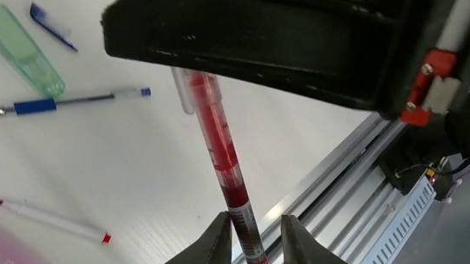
Prompt: If a wipe transition reveals the image starting from the left edge, is the gripper revealed before or after the blue pen at (46, 104)?
Response: after

Prompt: If the wrist camera were aimed at the blue pen at (46, 104), which way should it pan to aim at the red pen at (198, 87), right or left?
Response: right

